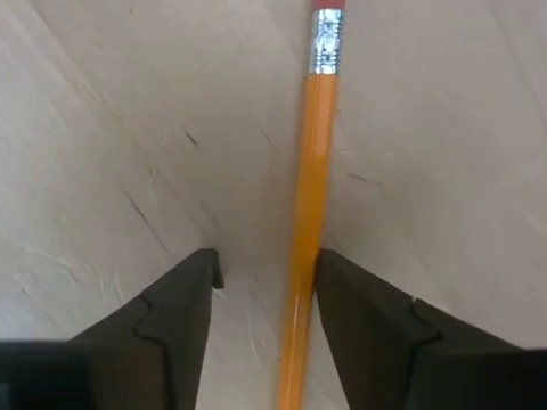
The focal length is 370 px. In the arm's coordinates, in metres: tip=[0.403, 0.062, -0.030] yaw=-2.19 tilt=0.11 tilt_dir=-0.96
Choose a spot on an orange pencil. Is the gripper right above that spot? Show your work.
Orange pencil: at (308, 216)
Going straight down, the gripper lands at: (264, 265)
Offset right in the image ≈ 0.008 m
Offset up in the image ≈ 0.020 m
Image right, in the arm's axes = (cos(yaw), sin(yaw)) = (cos(-2.19), sin(-2.19)) = (-0.580, -0.814)
Image up, in the arm's axes = (-sin(yaw), cos(yaw)) = (0.814, -0.580)
Move = offset right · image right + offset up · image up = 0.008 · (-0.580, -0.814) + 0.020 · (0.814, -0.580) = (0.012, -0.018) m
Goal = tip + move = (0.403, 0.062) + (0.012, -0.018) = (0.415, 0.044) m
Length of the move = √(0.012² + (-0.018)²) = 0.022 m
Lined up (within 0.02 m)? 0.022 ≥ 0.02, so no
